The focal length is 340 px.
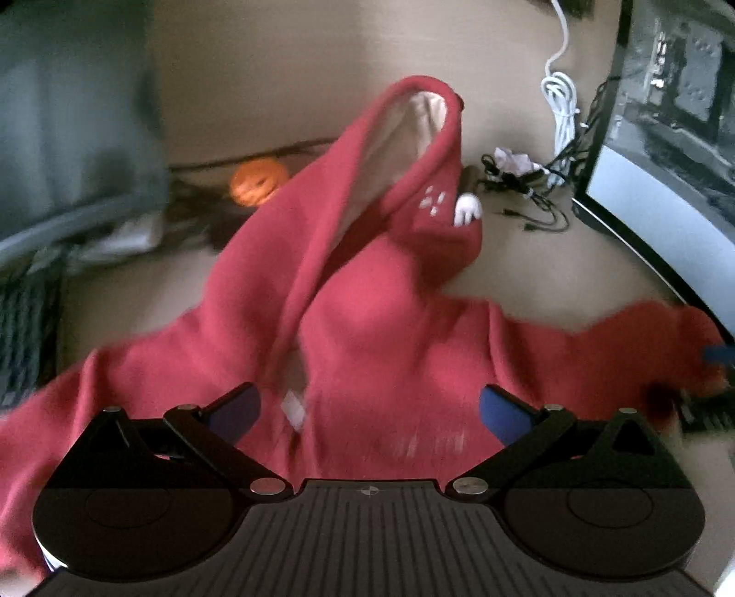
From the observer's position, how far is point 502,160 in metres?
0.41

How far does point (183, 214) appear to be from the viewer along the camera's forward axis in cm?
33.0

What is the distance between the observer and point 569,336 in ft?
0.74

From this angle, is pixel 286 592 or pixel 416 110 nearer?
pixel 286 592

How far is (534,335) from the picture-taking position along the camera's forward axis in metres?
0.23

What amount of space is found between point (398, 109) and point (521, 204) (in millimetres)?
264

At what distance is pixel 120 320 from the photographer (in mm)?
254

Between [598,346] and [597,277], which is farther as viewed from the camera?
[597,277]

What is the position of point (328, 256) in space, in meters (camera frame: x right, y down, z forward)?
(-0.025, -0.033, 0.228)

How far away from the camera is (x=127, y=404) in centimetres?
17.9

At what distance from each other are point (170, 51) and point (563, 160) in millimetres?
537

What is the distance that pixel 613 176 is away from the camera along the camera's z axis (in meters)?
0.35

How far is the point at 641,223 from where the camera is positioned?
1.091ft

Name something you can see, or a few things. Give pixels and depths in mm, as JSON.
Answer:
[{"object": "desk", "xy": [275, 70], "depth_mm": 276}, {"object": "red hoodie", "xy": [367, 330], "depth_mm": 206}]

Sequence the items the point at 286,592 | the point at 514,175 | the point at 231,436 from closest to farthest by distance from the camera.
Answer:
the point at 286,592, the point at 231,436, the point at 514,175

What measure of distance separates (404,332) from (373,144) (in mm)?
134

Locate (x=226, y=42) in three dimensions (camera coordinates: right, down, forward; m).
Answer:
(-0.136, -0.254, 0.237)

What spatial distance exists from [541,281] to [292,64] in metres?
0.34
